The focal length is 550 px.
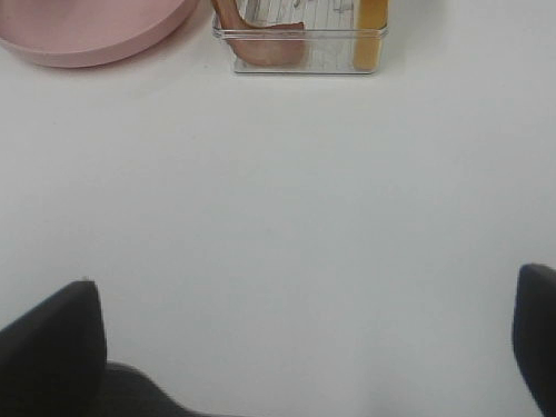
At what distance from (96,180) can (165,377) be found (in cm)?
15.3

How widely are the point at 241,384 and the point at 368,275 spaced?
98 mm

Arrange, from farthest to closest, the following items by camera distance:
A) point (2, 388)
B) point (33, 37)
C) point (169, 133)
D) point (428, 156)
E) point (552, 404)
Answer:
point (33, 37) > point (169, 133) > point (428, 156) > point (552, 404) > point (2, 388)

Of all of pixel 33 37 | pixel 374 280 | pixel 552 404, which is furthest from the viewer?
pixel 33 37

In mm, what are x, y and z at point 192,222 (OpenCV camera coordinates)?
(-57, 10, 381)

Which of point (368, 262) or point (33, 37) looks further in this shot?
point (33, 37)

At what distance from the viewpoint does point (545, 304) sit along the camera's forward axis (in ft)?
0.35

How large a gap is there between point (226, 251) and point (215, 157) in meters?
0.08

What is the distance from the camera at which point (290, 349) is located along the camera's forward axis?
1.088 ft

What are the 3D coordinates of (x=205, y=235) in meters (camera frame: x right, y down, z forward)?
(-0.048, 0.018, 0.375)

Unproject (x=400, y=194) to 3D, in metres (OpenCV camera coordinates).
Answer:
(0.083, -0.010, 0.375)

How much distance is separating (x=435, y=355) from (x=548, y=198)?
0.433 ft

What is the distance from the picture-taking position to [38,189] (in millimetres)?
408

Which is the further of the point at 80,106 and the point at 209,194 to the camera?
the point at 80,106

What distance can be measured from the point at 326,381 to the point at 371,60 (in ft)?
0.78

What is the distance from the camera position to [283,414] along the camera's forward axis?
315 millimetres

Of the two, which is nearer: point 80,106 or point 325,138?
point 325,138

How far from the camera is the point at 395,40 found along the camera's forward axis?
1.472ft

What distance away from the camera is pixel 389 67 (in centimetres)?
43.5

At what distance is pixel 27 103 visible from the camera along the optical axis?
453 millimetres

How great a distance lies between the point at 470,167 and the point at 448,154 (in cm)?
1.8

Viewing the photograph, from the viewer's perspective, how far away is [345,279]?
34.9 cm

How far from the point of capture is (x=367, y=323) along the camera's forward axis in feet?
1.10
